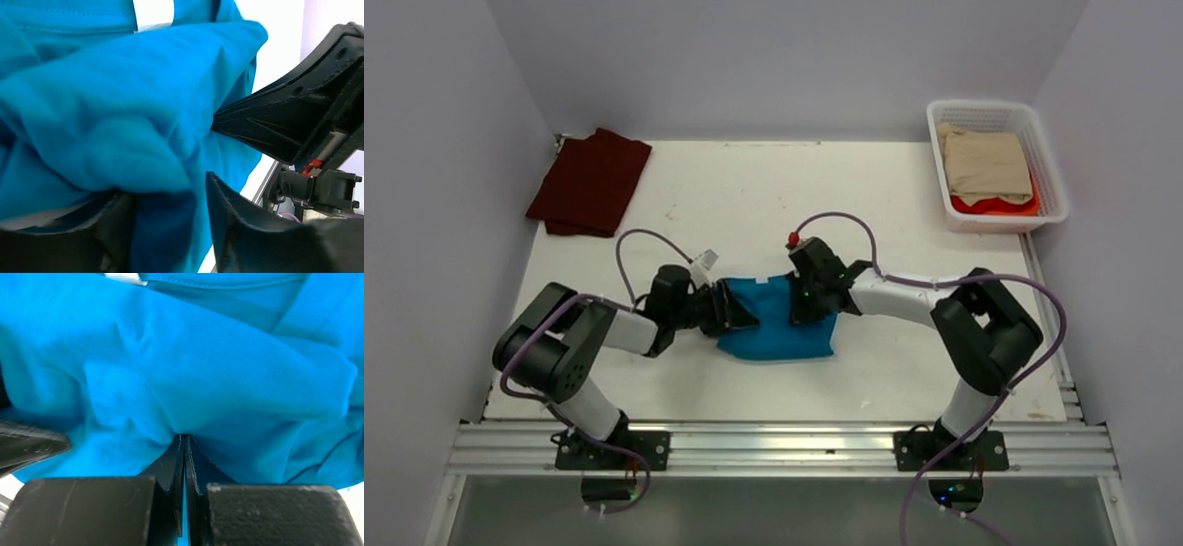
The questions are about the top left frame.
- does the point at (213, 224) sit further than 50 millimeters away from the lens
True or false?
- true
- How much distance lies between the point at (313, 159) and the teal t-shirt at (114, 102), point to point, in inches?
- 5.8 inches
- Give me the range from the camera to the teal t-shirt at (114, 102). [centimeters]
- 9.7 centimeters
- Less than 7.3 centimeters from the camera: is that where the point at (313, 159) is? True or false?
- false
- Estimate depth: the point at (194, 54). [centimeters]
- 14.1 centimeters
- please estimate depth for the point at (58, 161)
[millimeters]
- 90 millimeters
